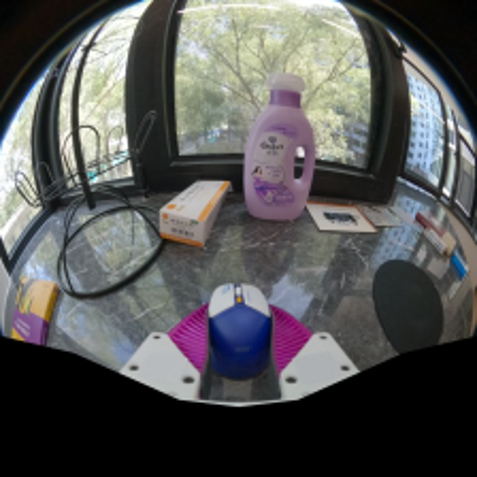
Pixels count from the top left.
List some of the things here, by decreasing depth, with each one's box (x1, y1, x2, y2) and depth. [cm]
- white card: [358, 204, 400, 228]; 39.6 cm
- white card: [307, 202, 377, 232]; 36.4 cm
- purple detergent bottle: [243, 72, 315, 221]; 31.2 cm
- white orange box: [160, 181, 232, 247]; 25.8 cm

